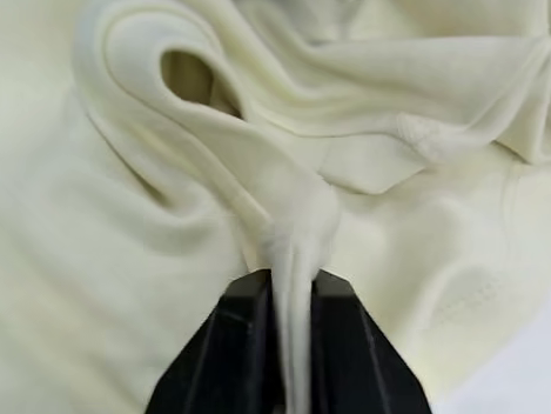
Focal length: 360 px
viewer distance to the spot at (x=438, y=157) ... 11.7 centimeters.
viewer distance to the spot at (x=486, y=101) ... 11.7 centimeters.
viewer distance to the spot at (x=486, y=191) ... 11.7 centimeters.
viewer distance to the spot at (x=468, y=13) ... 12.5 centimeters.
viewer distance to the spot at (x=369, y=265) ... 10.3 centimeters.
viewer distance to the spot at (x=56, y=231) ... 10.0 centimeters.
